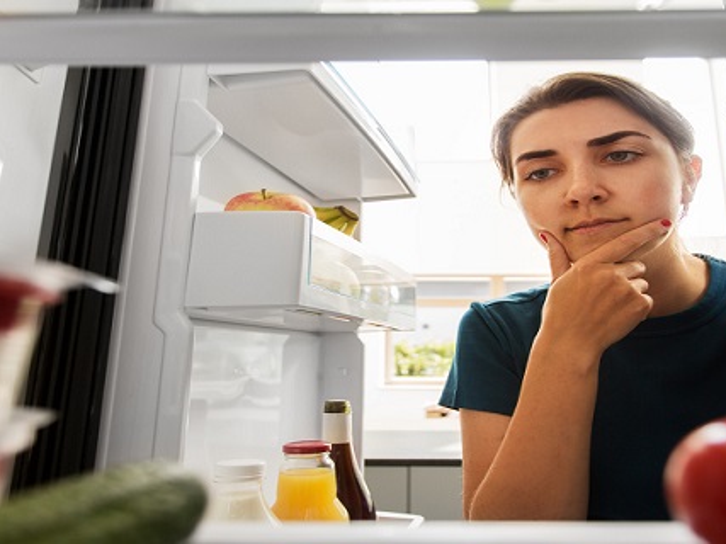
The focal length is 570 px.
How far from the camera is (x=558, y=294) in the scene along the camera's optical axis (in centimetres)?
82

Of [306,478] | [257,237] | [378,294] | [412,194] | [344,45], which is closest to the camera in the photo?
[344,45]

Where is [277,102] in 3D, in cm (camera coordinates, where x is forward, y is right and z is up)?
(95, -14, 28)

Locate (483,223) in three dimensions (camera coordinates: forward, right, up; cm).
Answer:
(338, 74, 29)

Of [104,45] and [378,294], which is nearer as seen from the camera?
[104,45]

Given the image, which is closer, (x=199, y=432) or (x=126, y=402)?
(x=126, y=402)

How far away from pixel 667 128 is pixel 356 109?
52 centimetres

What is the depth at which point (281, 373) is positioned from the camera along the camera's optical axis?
1.27m

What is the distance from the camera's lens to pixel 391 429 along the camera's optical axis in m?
3.02

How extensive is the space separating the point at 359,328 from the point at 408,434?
1.63 m

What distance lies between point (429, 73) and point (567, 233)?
2569mm

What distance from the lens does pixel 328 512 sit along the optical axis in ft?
2.23

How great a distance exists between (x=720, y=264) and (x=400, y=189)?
76cm

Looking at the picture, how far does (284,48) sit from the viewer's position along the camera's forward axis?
0.30 metres

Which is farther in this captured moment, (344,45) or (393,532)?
(344,45)

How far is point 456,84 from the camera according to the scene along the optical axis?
3.29 m

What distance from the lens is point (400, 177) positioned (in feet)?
4.33

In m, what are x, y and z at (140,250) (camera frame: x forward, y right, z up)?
(0.76, -0.28, 0.03)

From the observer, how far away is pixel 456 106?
3352 millimetres

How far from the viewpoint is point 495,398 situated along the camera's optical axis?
90 centimetres

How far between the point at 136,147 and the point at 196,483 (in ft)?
2.10

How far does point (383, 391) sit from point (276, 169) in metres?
2.23

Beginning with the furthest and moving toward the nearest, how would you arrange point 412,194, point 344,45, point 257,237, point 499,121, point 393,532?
point 412,194, point 499,121, point 257,237, point 344,45, point 393,532
